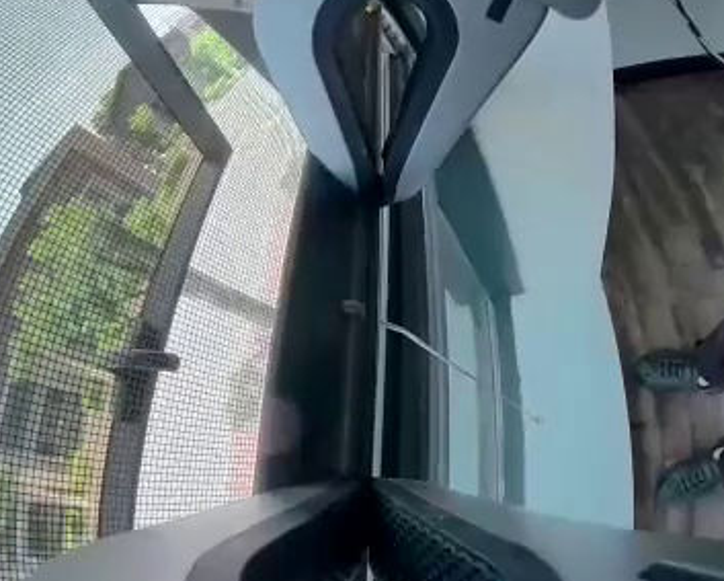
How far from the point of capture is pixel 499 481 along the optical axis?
74.8 centimetres

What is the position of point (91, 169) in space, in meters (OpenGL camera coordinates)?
(-0.325, 0.157, -0.299)

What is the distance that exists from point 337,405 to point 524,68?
1.706 ft

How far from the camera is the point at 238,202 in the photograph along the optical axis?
474 millimetres

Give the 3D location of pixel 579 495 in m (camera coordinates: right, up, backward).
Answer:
(0.588, -0.529, -0.618)

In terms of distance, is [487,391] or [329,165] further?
[487,391]

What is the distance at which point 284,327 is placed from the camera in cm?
11.8

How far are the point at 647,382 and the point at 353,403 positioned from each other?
1056 millimetres

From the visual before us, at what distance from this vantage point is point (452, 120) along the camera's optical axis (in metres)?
0.11

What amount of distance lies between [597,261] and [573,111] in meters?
0.49

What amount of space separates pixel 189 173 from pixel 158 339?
25.7cm

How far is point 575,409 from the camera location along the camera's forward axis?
28.85 inches

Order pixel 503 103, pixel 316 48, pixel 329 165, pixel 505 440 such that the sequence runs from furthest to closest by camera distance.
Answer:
pixel 505 440
pixel 503 103
pixel 329 165
pixel 316 48

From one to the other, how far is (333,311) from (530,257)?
2.590ft

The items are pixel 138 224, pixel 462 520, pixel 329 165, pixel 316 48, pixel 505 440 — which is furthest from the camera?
pixel 505 440

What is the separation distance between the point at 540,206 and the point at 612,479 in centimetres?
72.4

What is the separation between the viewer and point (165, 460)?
30.1 cm

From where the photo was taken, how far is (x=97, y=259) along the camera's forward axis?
29.9cm

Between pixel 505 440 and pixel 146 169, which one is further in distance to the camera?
pixel 505 440

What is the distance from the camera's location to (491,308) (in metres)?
0.98

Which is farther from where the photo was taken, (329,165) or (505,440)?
(505,440)

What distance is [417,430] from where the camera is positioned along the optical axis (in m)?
0.16

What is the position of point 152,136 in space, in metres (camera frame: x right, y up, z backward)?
(-0.295, 0.228, -0.378)
